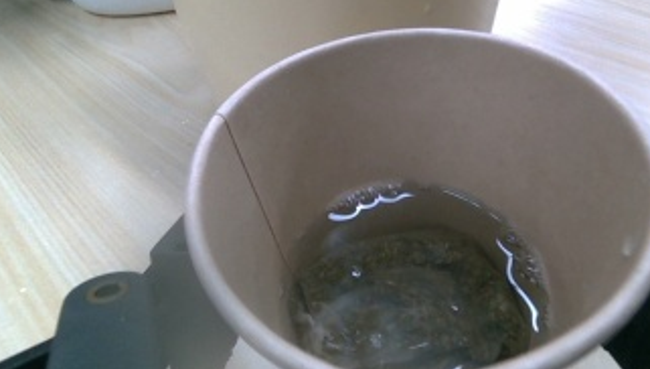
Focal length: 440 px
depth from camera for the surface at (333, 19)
15.1 cm, roughly.

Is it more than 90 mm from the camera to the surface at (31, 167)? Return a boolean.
true

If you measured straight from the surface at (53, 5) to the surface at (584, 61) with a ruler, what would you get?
Roughly 36.6 cm in a straight line.

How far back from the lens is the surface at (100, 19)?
Its depth is about 31.5 cm.

